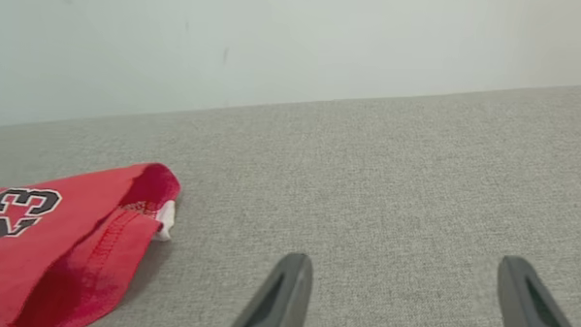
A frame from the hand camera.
foreground pick, point (75,311) vs point (424,70): point (75,311)
foreground pick, point (0,98) vs point (474,212): point (474,212)
foreground pick, point (466,118) vs point (464,223): point (464,223)
viewer distance to point (423,229) (centimeters): 23
point (423,229) / point (466,118) distance (centimeters): 15
Euclidean distance point (474,212) to point (75,311) (centimeters): 18
